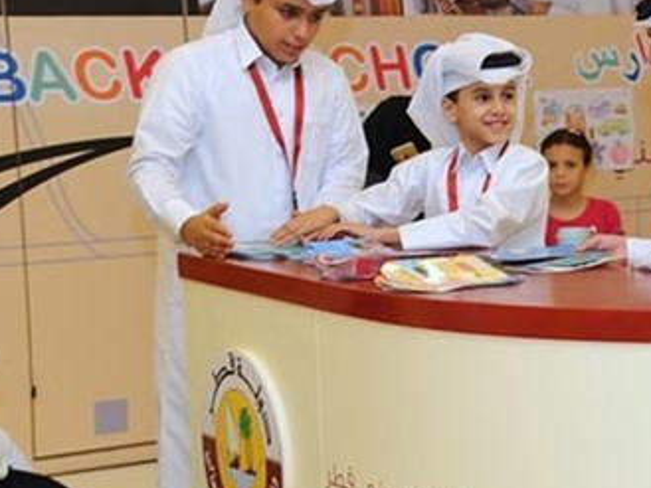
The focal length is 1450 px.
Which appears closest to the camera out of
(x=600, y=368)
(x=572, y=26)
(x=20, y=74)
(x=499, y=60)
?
(x=600, y=368)

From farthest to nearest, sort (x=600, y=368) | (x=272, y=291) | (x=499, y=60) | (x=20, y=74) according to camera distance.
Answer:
1. (x=20, y=74)
2. (x=499, y=60)
3. (x=272, y=291)
4. (x=600, y=368)

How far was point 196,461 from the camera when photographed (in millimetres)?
3259

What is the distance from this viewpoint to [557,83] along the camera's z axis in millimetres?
6025

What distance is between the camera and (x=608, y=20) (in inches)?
240

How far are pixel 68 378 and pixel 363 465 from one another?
2.81 metres

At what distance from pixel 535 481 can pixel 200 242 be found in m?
1.13

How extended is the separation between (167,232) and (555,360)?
4.54 ft

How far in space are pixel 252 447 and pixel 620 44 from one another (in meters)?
3.71

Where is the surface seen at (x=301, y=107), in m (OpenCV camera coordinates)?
(-0.06, -0.33, 3.56)

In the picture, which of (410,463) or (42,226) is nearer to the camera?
(410,463)

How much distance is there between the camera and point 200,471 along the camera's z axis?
3.24 m

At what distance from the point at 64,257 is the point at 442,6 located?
1807 millimetres

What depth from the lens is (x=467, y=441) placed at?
2.41m

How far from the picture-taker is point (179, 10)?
534cm

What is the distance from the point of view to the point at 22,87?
202 inches

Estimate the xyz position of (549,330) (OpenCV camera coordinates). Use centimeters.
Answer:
(35, 14, 228)

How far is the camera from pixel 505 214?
3238 mm

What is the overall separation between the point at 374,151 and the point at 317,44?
3.56 feet

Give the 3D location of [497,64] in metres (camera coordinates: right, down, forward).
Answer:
(0.41, -0.43, 3.43)

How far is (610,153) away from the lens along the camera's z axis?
20.3ft

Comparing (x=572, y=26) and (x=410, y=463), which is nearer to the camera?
(x=410, y=463)

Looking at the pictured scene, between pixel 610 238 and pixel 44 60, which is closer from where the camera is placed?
pixel 610 238
